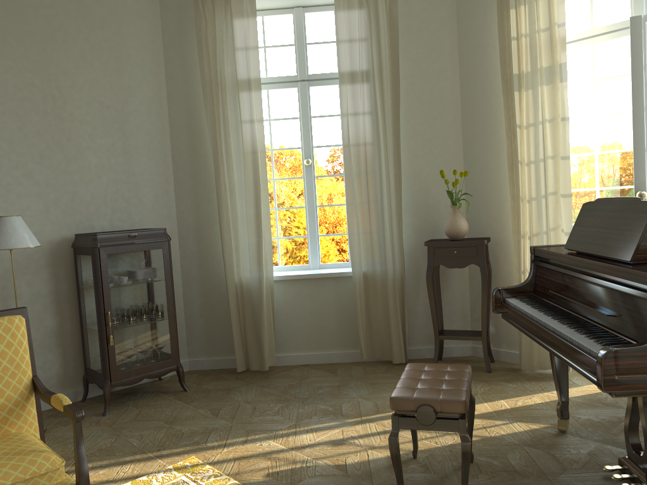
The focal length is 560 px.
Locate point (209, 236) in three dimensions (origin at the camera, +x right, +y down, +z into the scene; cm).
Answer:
(-107, -6, 526)

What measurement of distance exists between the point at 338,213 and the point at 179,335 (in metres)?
1.91

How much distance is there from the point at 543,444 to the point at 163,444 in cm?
237

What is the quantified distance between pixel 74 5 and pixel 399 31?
277 centimetres

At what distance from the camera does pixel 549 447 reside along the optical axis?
3.26 meters

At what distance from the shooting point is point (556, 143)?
4.35m

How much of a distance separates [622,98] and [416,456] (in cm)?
320

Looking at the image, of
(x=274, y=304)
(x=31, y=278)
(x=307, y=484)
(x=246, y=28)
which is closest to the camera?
(x=307, y=484)

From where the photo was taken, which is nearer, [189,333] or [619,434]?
[619,434]

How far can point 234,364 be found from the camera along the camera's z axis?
5314 mm

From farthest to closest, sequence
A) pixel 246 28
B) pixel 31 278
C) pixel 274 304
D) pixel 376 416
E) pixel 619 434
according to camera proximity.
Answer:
1. pixel 274 304
2. pixel 246 28
3. pixel 31 278
4. pixel 376 416
5. pixel 619 434

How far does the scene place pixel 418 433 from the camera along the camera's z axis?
357cm

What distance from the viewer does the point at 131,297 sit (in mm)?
4392

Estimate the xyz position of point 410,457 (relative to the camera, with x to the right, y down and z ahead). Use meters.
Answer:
(0.50, 1.25, 3.25)

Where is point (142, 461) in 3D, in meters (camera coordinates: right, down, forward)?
(-1.10, 1.34, 3.41)

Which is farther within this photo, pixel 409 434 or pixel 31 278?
pixel 31 278

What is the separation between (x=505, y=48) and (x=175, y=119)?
9.68 feet

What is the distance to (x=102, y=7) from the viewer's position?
4771 mm

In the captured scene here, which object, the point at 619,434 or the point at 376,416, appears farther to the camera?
the point at 376,416

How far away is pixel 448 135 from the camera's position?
512cm

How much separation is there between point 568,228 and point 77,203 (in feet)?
12.9

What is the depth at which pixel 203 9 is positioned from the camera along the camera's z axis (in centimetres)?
496

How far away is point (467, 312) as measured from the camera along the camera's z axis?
522 centimetres
